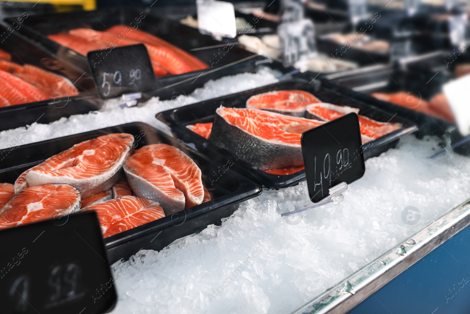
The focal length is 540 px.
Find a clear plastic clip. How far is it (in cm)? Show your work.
Position in the image: (327, 200)
Endpoints: (281, 215), (347, 188)
Size in the image = sqrt((347 - 281)**2 + (215 - 188)**2) = 71 px
True size ~ 8.1 cm
Depth = focal length * true size / size in the image = 540 * 8.1 / 71 = 61.6 cm
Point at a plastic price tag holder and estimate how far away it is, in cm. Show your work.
Position in the image: (332, 159)
Endpoints: (316, 207), (347, 114)
Size in the image = sqrt((347 - 316)**2 + (207 - 114)**2) = 98 px
True size ~ 10.9 cm
Depth = focal length * true size / size in the image = 540 * 10.9 / 98 = 60.1 cm
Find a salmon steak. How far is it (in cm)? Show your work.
Position in the image: (83, 165)
Endpoints: (14, 186), (133, 149)
Size in the image = sqrt((133 - 14)**2 + (186 - 149)**2) = 125 px
True size ~ 15.1 cm
Depth = focal length * true size / size in the image = 540 * 15.1 / 125 = 65.2 cm
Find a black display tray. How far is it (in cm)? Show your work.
Position in the image: (239, 101)
Endpoints: (161, 120), (412, 124)
Size in the image = sqrt((412 - 161)**2 + (124 - 120)**2) = 251 px
True size ~ 37.5 cm
Depth = focal length * true size / size in the image = 540 * 37.5 / 251 = 80.7 cm
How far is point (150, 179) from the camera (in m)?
0.647
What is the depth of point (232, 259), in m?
0.583
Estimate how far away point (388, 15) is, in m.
1.245
